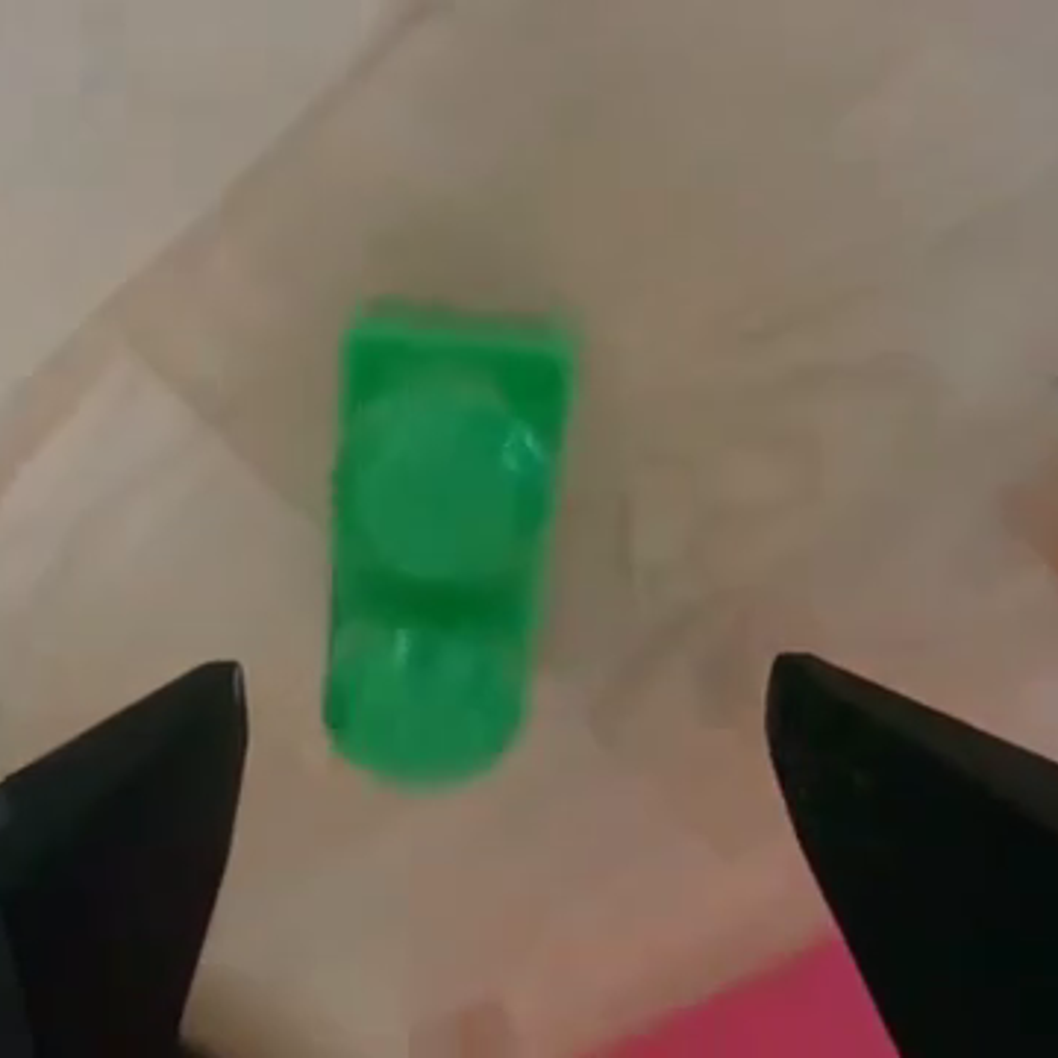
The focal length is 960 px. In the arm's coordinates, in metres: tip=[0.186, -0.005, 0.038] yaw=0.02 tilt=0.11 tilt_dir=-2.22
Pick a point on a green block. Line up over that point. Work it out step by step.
Green block: pixel (448, 551)
Spot straight below the gripper: (503, 650)
Offset right in the picture ≈ -0.007 m
Offset up in the picture ≈ 0.014 m
Picture right, in the arm's axes = (cos(yaw), sin(yaw)) = (cos(0.02), sin(0.02)) = (1.000, 0.020)
Picture up, in the arm's axes = (-sin(yaw), cos(yaw)) = (-0.020, 1.000)
Move = offset right × picture right + offset up × picture up = -0.007 × (1.000, 0.020) + 0.014 × (-0.020, 1.000) = (-0.007, 0.014) m
New position = tip + move = (0.186, -0.005) + (-0.007, 0.014) = (0.179, 0.009) m
Length of the move = √((-0.007)² + 0.014²) = 0.016 m
Lined up already (within 0.02 m)? 0.016 < 0.02, so yes
